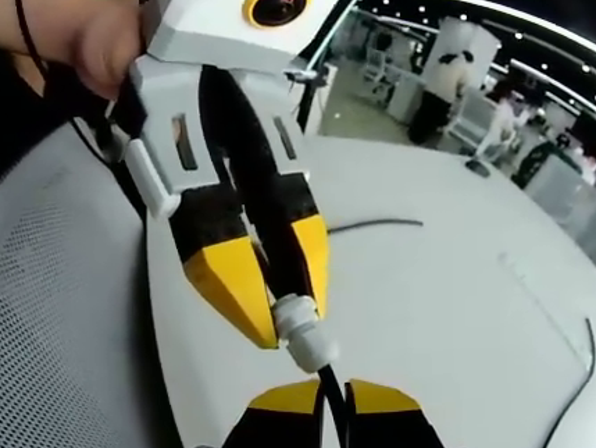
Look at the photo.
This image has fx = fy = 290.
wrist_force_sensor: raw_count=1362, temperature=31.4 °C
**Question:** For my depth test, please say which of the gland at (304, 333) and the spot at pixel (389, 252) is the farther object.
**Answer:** spot at pixel (389, 252)

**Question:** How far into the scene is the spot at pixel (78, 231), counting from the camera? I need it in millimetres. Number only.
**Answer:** 222

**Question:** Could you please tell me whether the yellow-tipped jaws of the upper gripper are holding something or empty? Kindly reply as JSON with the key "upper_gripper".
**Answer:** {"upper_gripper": "holding something"}

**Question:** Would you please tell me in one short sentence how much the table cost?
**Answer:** I can't tell the table's price from a photo.

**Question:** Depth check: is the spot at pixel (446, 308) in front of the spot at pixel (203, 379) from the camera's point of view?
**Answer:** no

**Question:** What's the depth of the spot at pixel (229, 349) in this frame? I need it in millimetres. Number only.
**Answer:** 245

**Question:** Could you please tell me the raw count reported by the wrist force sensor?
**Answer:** The raw count is 1362.

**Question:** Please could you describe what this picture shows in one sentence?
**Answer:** A white, black and yellow gripper, with a hand beside it, holds a small white fitting on a black cable over a white table, with another pair of yellow-tipped jaws at the bottom edge and people in an office-like room behind.

